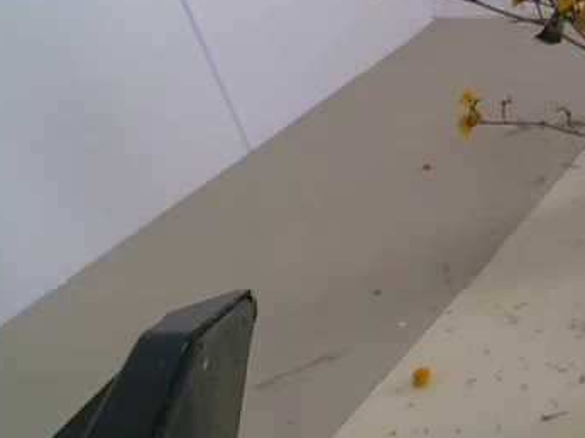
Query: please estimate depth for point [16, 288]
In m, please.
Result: 0.641 meters
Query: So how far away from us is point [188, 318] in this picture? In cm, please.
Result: 8.9 centimeters
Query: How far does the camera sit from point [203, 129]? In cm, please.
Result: 75.5 centimeters
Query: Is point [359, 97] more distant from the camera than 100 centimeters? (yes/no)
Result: no
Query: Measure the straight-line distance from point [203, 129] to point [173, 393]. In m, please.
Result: 0.697 meters
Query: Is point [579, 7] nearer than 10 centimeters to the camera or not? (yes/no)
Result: no
